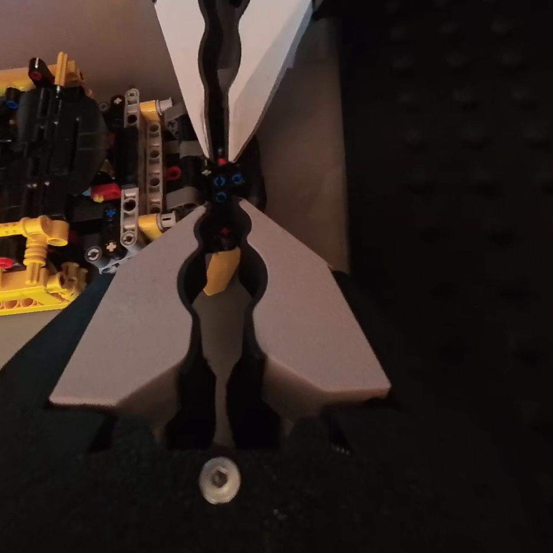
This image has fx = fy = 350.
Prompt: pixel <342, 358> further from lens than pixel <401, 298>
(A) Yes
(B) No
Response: (B)

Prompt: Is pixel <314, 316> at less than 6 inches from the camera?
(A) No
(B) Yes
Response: (B)

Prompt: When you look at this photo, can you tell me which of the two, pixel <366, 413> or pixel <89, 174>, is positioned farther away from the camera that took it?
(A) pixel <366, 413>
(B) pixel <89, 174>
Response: (B)

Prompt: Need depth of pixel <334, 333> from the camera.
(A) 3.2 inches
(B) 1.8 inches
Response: (A)

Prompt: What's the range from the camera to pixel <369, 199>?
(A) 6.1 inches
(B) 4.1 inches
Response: (A)

